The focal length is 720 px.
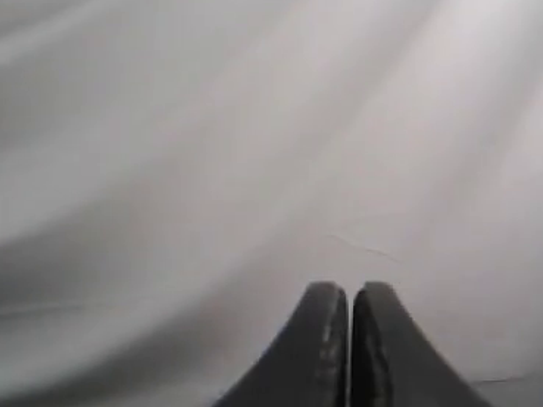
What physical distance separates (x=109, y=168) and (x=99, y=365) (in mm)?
303

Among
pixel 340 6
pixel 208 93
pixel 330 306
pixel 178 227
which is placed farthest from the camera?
pixel 178 227

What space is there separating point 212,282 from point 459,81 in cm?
41.2

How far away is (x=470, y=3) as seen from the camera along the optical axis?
27.98 inches

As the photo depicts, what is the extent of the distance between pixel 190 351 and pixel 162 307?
8.1cm

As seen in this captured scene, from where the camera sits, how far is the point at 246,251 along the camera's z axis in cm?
91.2

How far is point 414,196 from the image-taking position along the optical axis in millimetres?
809

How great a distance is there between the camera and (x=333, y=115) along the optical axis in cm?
81.0

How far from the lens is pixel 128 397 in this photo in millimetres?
1083

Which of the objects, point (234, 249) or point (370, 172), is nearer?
point (370, 172)

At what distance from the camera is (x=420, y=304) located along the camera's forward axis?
85.5cm

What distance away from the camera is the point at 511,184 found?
0.758 m

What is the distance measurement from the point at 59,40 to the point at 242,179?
0.269 m

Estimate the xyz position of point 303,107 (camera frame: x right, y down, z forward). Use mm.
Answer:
(37, -109, 819)

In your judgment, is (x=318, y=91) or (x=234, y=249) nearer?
(x=318, y=91)

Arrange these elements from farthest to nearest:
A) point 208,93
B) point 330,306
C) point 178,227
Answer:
1. point 178,227
2. point 208,93
3. point 330,306

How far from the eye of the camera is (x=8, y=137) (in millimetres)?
971

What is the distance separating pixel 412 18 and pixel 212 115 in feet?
0.868

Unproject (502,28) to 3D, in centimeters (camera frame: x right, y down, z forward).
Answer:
(23.2, -17.6, 70.7)

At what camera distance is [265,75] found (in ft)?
2.684

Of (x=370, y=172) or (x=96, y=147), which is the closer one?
(x=370, y=172)

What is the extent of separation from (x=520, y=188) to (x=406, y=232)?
14.1cm

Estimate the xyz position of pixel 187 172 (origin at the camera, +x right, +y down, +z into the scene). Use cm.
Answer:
(-10.2, -3.8, 90.2)
